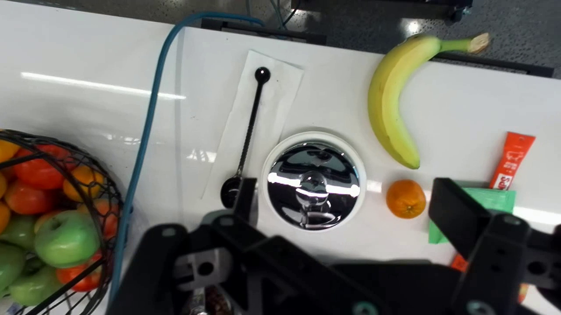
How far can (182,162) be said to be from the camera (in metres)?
0.486

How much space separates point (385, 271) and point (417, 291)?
1.0 centimetres

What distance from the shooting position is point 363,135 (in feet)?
1.447

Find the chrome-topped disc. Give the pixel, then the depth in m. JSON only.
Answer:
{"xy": [314, 180], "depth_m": 0.439}

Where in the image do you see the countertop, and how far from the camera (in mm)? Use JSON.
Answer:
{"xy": [463, 111], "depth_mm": 423}

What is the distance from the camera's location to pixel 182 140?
1.566ft

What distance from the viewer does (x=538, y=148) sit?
0.423 metres

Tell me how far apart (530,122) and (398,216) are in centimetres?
20.7

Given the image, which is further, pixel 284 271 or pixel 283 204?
pixel 283 204

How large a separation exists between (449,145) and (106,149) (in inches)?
19.74

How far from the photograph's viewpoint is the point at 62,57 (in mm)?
473

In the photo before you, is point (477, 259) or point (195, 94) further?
point (195, 94)

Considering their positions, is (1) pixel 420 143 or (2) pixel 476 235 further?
(1) pixel 420 143

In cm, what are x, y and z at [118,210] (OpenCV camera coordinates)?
(-24.7, 7.7, 48.3)

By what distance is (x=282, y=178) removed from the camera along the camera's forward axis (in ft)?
1.466

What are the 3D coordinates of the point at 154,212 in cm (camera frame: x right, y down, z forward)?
(-20.4, 8.6, 51.1)

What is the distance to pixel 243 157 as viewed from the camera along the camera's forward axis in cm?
45.6

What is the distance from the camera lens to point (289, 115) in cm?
44.7

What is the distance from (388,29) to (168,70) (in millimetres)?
936
